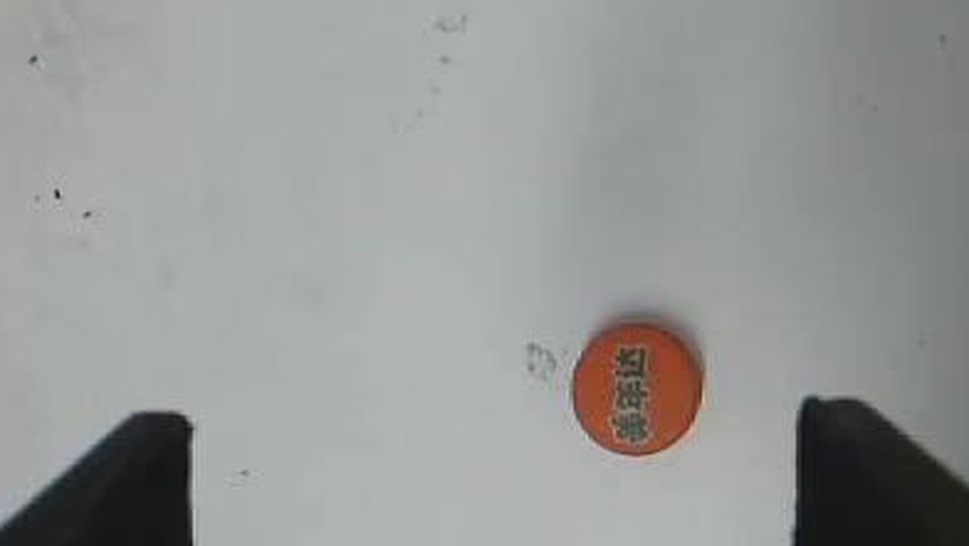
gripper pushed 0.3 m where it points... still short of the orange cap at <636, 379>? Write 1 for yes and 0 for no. 0
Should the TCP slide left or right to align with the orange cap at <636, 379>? right
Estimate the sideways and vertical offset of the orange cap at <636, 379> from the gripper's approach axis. 0.034 m right; 0.065 m down
